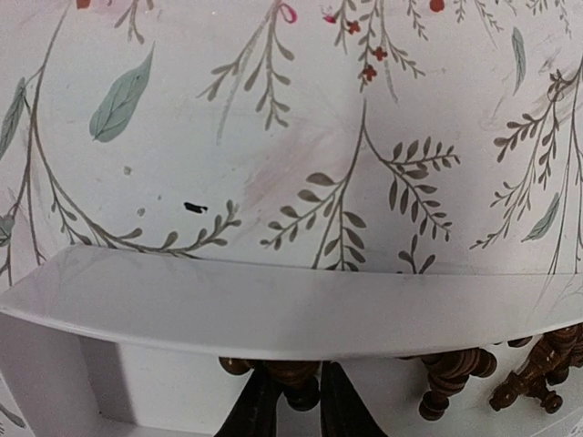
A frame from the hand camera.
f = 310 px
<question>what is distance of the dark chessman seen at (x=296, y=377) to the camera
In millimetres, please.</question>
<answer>75</answer>
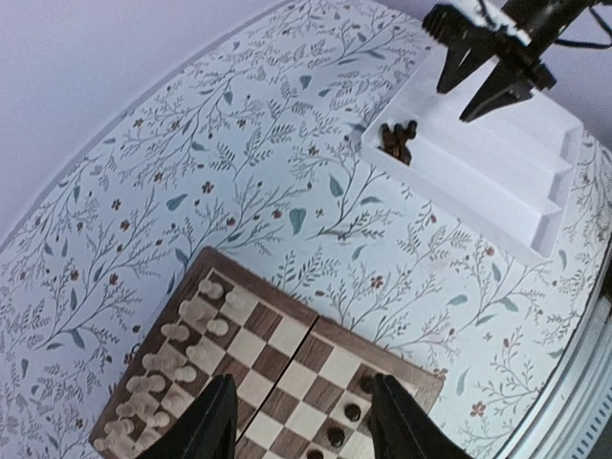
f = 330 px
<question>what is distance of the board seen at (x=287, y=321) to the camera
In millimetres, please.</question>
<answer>307</answer>
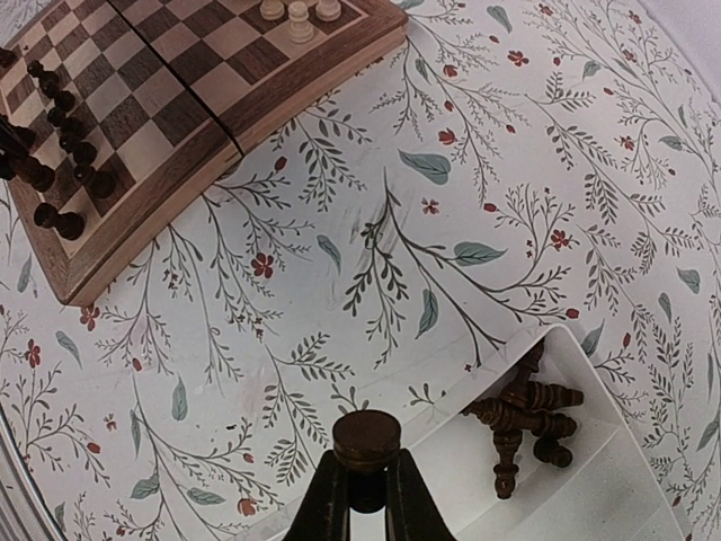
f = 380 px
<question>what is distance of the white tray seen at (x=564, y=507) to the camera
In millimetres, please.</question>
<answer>191</answer>
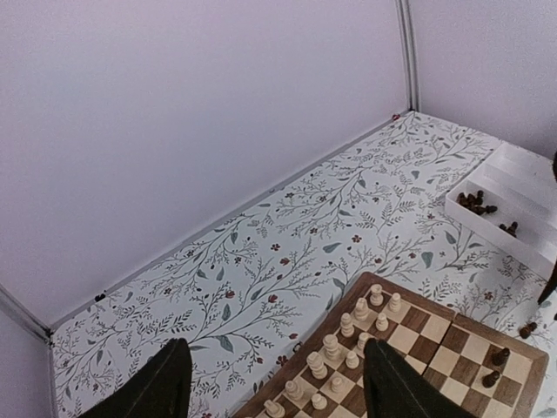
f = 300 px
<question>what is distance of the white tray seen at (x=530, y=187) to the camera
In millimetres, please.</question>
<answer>444</answer>
